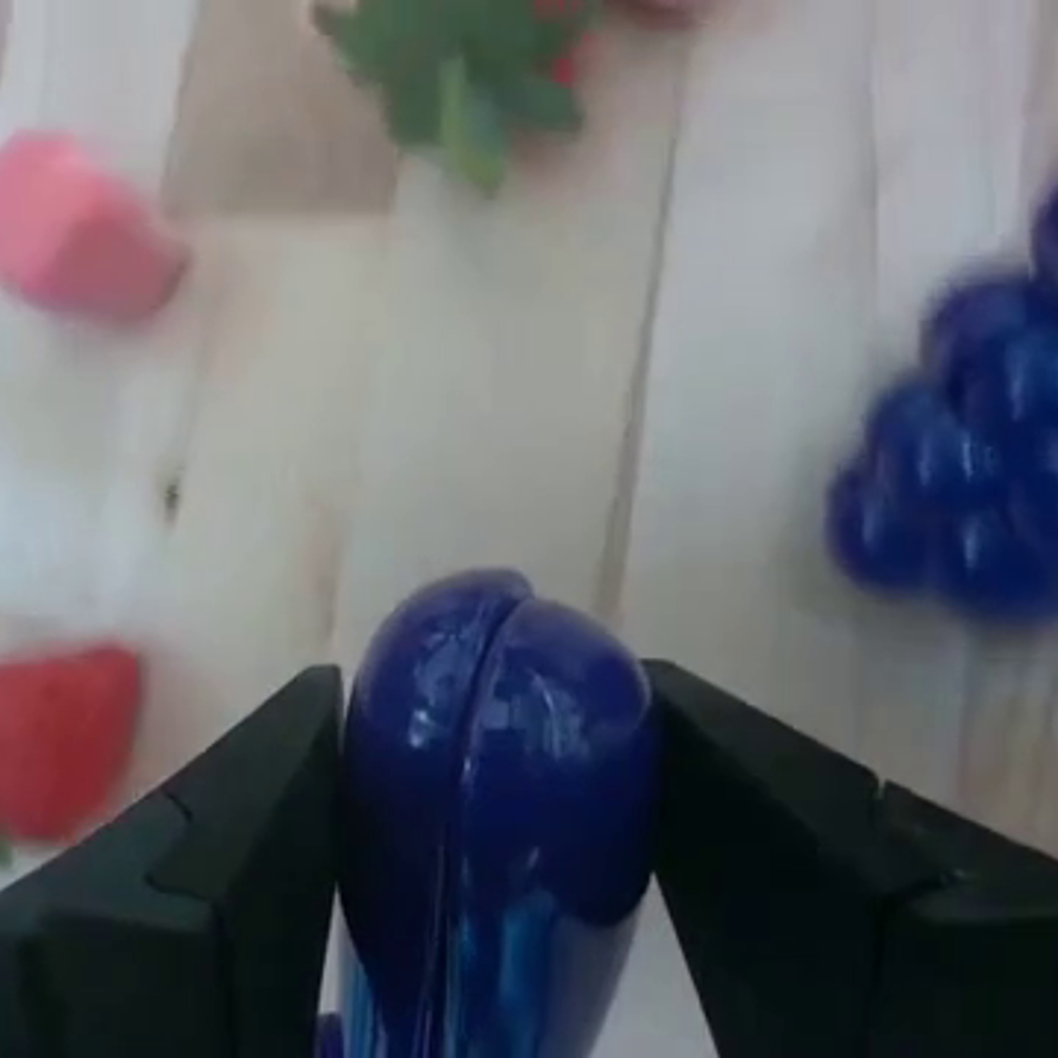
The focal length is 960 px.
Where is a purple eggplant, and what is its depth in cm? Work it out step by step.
Pixel: (498, 780)
Edge pixels: (345, 814), (653, 814)
Span in the image = 653 − 345 = 308 px
Actual span ≈ 2.8 cm
Distance from the camera = focal length × actual span / span in the image = 960 × 2.8 / 308 = 8.7 cm
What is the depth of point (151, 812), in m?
0.07
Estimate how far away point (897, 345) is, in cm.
12.6
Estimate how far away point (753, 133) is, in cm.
13.5
